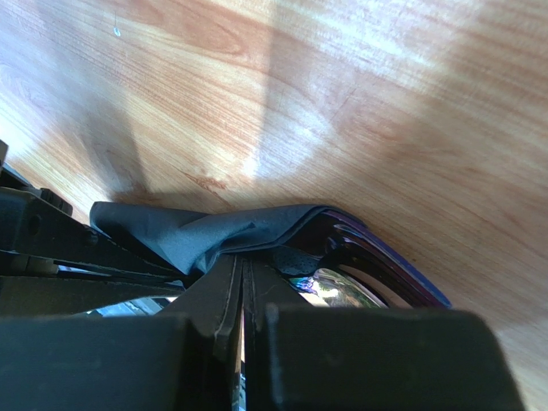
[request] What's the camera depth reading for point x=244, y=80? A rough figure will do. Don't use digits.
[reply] ninety-four millimetres
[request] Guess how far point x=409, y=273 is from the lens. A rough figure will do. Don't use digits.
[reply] one hundred two millimetres
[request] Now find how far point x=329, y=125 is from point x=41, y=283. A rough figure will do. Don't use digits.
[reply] one hundred twenty-four millimetres
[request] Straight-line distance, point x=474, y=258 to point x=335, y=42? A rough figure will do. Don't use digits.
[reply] fifty-eight millimetres
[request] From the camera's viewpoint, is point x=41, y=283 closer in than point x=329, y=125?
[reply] no
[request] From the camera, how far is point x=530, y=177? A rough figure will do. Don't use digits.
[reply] sixty-nine millimetres
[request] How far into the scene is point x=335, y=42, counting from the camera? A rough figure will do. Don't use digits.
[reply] seventy-three millimetres
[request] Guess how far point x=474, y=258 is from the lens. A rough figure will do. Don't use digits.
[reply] eighty-nine millimetres
